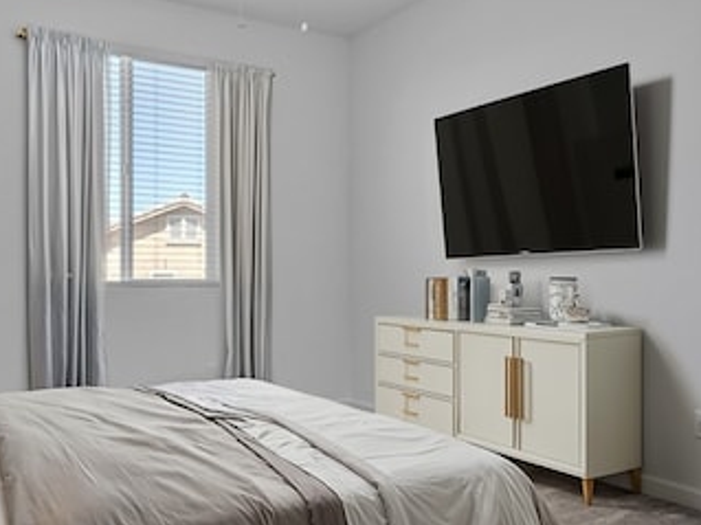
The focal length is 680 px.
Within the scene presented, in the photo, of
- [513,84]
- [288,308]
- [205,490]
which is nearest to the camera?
[205,490]

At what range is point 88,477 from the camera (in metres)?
1.57

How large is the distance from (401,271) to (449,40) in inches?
61.5

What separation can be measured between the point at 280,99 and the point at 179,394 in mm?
3003

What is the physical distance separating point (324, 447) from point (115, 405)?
0.89 m

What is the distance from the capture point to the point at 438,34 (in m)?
4.78

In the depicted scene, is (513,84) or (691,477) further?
(513,84)

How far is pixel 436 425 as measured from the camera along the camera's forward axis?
13.2 feet

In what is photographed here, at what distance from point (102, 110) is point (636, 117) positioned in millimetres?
3006

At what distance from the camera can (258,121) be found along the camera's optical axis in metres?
4.93

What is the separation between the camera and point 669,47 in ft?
11.8

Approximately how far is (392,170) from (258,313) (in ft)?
4.67

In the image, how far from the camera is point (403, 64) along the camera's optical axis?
16.6ft

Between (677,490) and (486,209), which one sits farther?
(486,209)

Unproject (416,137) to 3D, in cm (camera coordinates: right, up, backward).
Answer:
(42, 86, -494)

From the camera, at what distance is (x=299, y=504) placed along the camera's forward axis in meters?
1.61

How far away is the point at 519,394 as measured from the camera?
3.59 meters

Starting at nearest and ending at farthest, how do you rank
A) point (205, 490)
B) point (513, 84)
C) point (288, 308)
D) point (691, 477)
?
point (205, 490) → point (691, 477) → point (513, 84) → point (288, 308)

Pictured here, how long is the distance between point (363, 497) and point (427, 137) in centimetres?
349

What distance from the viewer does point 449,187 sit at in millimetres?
4517

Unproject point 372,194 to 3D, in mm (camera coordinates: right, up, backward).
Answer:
(132, 507, -5278)

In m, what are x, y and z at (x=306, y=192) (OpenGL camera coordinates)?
(-0.36, 0.53, -5.26)

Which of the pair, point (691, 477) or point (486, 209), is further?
point (486, 209)
